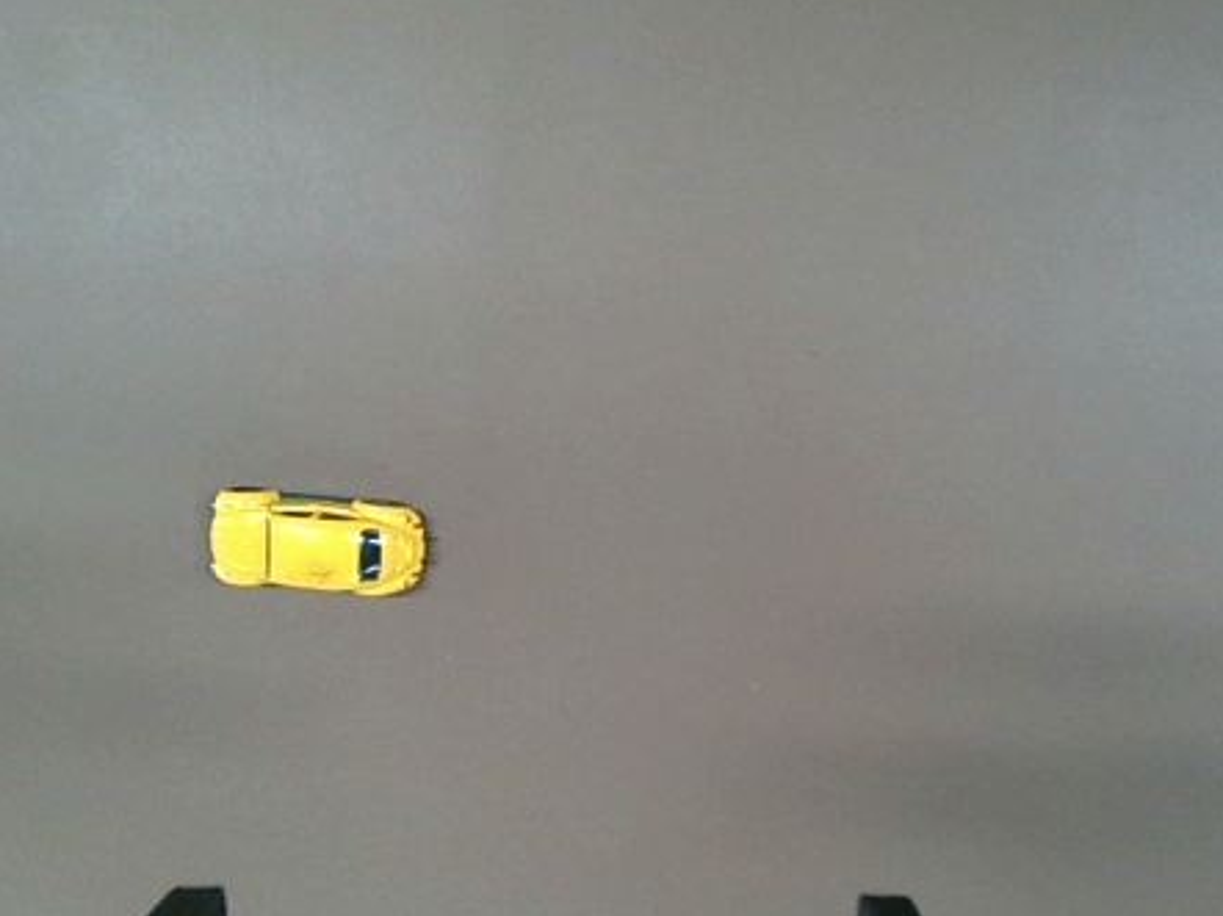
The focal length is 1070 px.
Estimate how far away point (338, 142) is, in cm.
51.3
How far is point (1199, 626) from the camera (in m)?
0.530
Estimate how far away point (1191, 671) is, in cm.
53.4
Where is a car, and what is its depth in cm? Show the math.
Location: (316, 543)
Edge pixels: (208, 535), (426, 552)
Apparent size = √((426 - 208)² + (552 - 535)²) = 219 px
Actual size ≈ 10.6 cm
Depth = focal length · actual size / apparent size = 1070 · 10.6 / 219 = 51.8 cm
